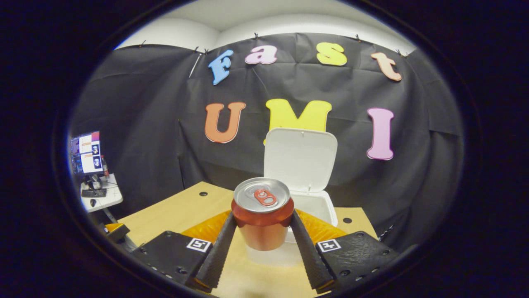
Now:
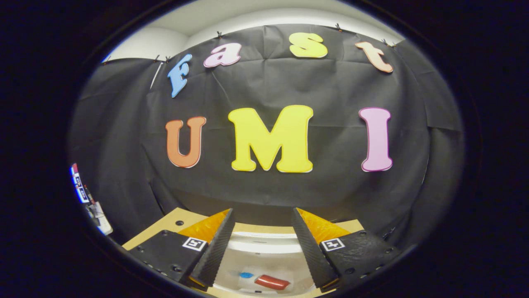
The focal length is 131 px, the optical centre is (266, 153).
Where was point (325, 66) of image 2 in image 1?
[344, 72]
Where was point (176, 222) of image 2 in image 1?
[199, 193]
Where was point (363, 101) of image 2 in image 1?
[372, 103]
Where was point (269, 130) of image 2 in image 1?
[297, 117]
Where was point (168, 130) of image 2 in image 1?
[208, 111]
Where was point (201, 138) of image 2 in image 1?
[239, 119]
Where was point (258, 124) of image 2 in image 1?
[289, 112]
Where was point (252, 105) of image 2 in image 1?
[285, 97]
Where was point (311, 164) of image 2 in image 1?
hidden
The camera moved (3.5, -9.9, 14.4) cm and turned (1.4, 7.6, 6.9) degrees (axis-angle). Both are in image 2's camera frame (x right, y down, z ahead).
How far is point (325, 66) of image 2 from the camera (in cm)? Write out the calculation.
Same point in image 1: (344, 72)
Lens distortion: too large to triangulate
Depth by eye ≈ 42.2 cm
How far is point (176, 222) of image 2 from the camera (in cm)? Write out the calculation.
Same point in image 1: (199, 193)
Lens distortion: too large to triangulate
Depth by eye ≈ 52.3 cm
